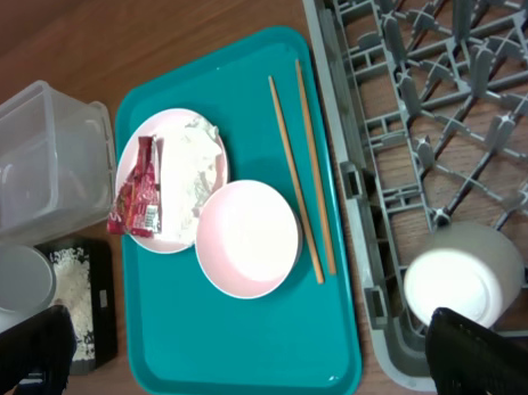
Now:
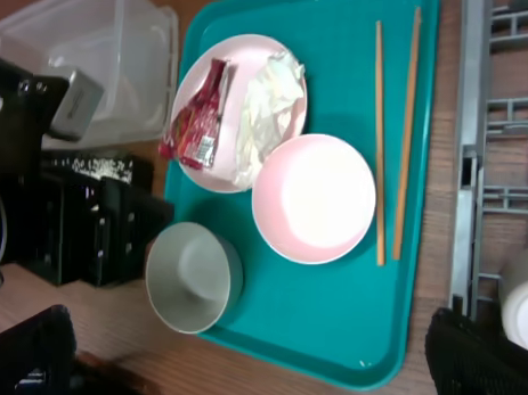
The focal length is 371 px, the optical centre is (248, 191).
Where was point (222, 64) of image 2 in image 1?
[150, 139]
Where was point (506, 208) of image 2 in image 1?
[405, 206]
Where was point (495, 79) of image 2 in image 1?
[368, 103]
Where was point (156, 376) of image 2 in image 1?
out of view
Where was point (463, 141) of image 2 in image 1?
[339, 160]
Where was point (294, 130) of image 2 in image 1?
[222, 182]
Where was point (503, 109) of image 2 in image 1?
[379, 125]
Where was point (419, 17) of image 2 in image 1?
[299, 67]
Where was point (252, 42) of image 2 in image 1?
[170, 116]
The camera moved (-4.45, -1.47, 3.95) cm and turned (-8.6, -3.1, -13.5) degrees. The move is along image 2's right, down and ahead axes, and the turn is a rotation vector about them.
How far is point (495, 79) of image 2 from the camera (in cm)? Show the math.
Match in image 1: (368, 103)
Lens distortion: small
With the camera's turn undone = (368, 103) rotated by (8.6, 3.1, 13.5) degrees = (421, 75)
Parallax in x = 421 - 495 = -74 px
Pixels from centre = 421 - 248 = 173 px
Depth = (focal length * move right - pixels from centre * move ahead) / parallax = (371 * (-4.45) - 173 * 3.95) / (-74) = (-1650.95 - 683.35) / (-74) = -2334.3 / (-74) = 31.5 cm
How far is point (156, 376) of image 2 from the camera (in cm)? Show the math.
Match in image 1: out of view, so can't triangulate
Estimated depth ~ 47.6 cm
